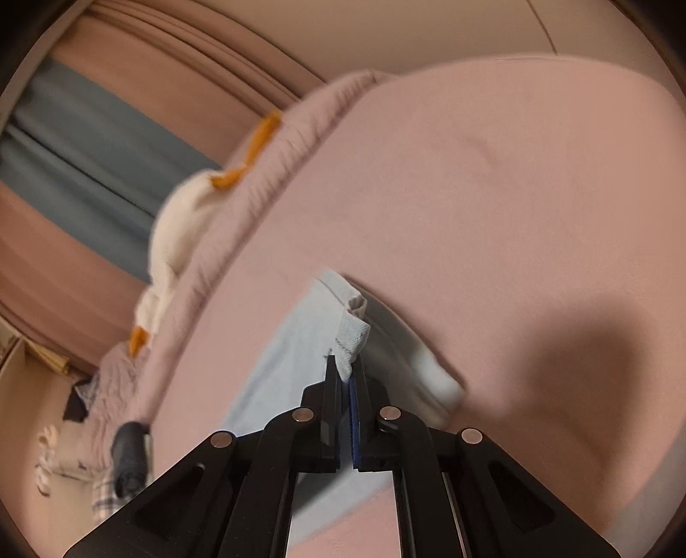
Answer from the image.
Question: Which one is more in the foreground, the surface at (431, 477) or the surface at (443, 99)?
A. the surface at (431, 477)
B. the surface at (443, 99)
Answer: A

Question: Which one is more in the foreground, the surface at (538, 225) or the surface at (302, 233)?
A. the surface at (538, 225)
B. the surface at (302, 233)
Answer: A

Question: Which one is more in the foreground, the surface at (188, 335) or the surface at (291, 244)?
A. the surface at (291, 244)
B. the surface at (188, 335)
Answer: A

